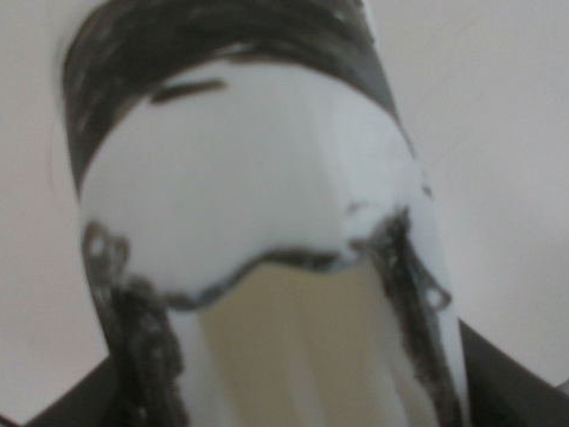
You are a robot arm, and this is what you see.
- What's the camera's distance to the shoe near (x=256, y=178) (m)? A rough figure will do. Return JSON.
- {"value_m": 0.07}
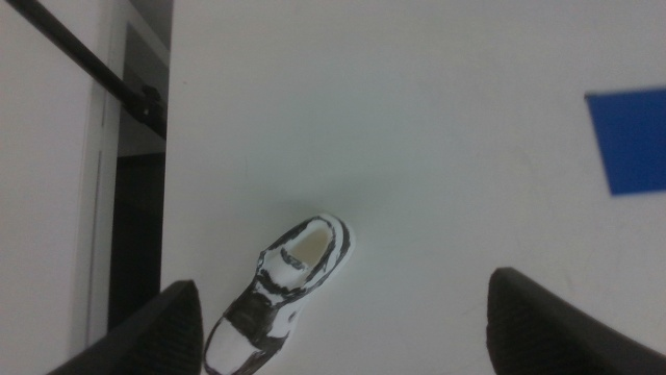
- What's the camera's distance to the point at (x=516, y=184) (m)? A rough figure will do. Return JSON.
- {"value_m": 0.41}
